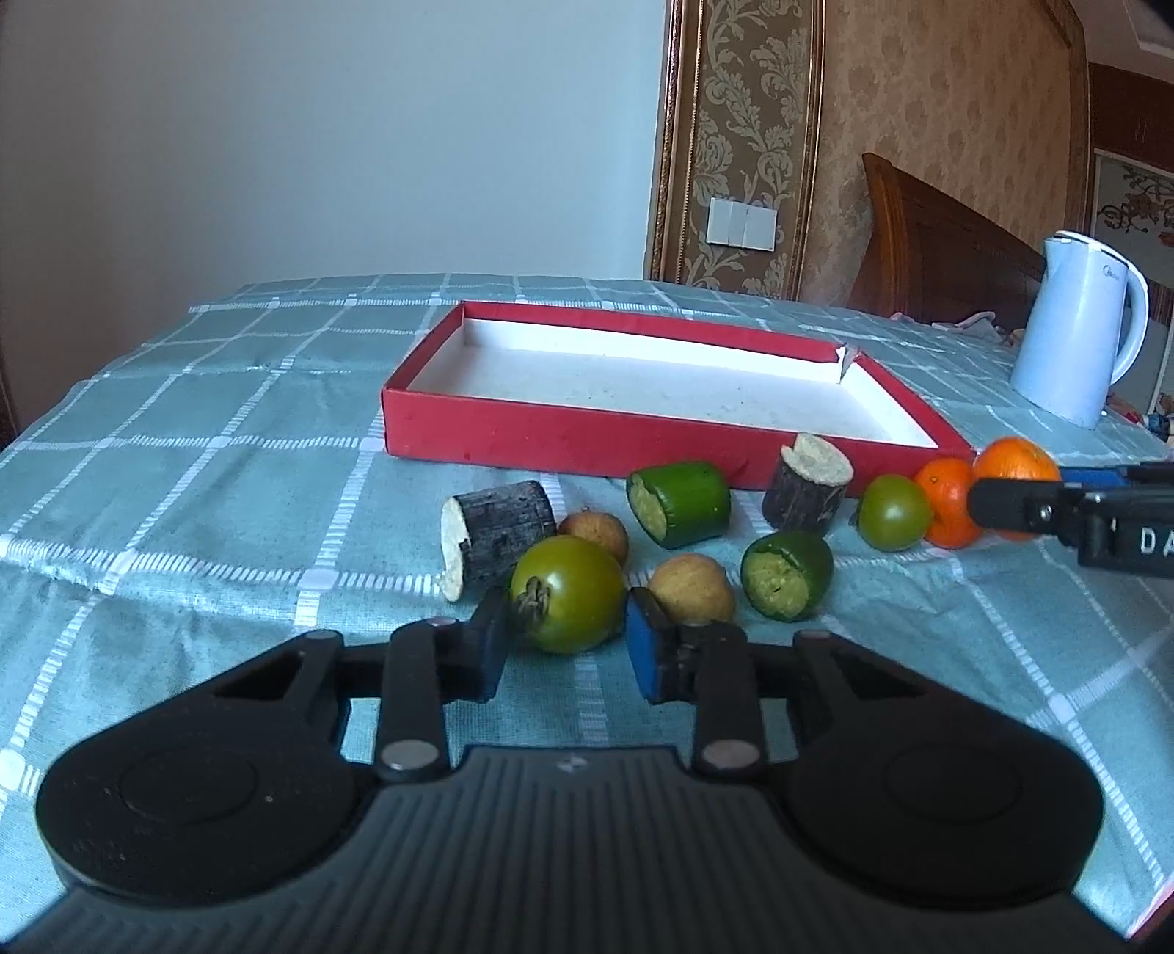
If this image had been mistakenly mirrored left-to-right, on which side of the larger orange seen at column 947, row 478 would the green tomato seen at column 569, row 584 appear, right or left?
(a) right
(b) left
a
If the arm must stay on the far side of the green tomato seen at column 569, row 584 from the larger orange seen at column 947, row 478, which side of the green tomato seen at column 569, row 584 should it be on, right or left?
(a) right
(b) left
b
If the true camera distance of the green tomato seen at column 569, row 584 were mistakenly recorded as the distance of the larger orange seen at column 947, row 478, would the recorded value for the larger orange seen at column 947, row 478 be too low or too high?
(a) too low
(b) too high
a
